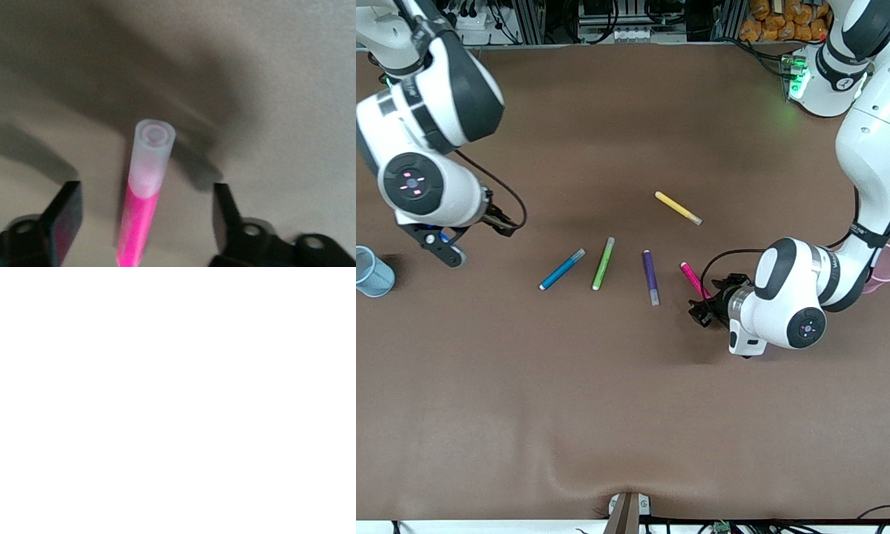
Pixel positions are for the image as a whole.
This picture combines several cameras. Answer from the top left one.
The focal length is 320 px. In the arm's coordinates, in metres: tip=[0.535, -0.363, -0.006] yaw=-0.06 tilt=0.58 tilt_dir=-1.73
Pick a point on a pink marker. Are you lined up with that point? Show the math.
Pink marker: at (138, 223)
Going straight down, the gripper lands at: (146, 210)
Offset right in the picture ≈ -0.004 m
Offset up in the picture ≈ -0.005 m
Picture right, in the arm's axes = (cos(yaw), sin(yaw)) = (cos(-0.06), sin(-0.06)) = (0.998, -0.060)
Picture up, in the arm's axes = (-sin(yaw), cos(yaw)) = (0.060, 0.998)
Move = offset right × picture right + offset up × picture up = -0.004 × (0.998, -0.060) + (-0.005) × (0.060, 0.998) = (-0.004, -0.005) m
New position = tip + move = (0.535, -0.363) + (-0.004, -0.005) = (0.531, -0.368) m
Distance to move = √((-0.004)² + (-0.005)²) = 0.006 m
Lined up (within 0.02 m)? 0.006 < 0.02, so yes
